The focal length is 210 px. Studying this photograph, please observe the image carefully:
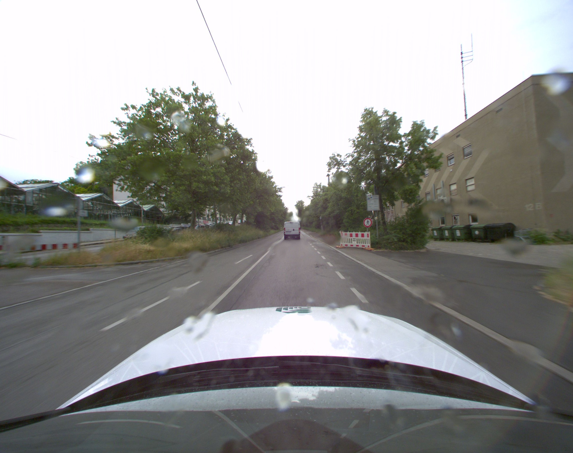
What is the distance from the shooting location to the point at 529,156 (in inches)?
559

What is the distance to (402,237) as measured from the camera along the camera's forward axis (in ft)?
43.3

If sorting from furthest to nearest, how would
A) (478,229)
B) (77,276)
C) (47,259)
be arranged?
(478,229)
(47,259)
(77,276)

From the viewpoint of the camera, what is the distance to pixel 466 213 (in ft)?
65.4

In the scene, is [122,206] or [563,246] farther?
[122,206]

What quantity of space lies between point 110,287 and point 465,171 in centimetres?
2611

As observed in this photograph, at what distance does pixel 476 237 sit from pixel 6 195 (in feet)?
147

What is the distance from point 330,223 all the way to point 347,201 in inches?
437

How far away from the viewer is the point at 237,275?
274 inches

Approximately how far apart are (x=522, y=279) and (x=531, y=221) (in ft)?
46.0

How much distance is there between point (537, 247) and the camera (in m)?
11.6

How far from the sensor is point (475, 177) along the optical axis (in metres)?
18.7

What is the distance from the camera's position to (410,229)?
13499mm

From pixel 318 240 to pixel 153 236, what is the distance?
14059 millimetres

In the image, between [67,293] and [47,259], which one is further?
[47,259]

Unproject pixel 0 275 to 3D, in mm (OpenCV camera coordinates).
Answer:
(-10599, 1816, 7824)

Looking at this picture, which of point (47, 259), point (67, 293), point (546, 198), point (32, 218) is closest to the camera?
point (67, 293)

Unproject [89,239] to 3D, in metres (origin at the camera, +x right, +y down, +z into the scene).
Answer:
(-22.07, 1.59, 23.50)

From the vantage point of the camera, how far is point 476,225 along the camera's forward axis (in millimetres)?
17409

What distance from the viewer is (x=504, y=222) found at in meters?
15.4

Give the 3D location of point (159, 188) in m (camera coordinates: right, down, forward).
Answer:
(-11.64, -3.22, 19.09)

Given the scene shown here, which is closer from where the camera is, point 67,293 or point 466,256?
point 67,293

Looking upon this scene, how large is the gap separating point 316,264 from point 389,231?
25.4 ft
